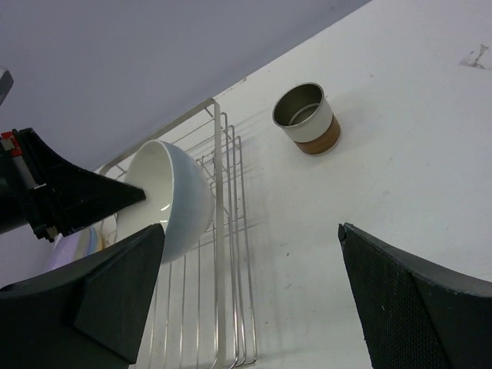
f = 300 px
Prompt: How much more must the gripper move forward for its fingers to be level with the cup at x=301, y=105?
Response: Approx. 30.3 centimeters.

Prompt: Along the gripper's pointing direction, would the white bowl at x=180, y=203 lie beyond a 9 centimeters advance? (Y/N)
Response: N.

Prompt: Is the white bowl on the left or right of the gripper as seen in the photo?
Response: Left.

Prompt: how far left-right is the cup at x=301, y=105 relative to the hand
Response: 7.5 centimeters to the right.

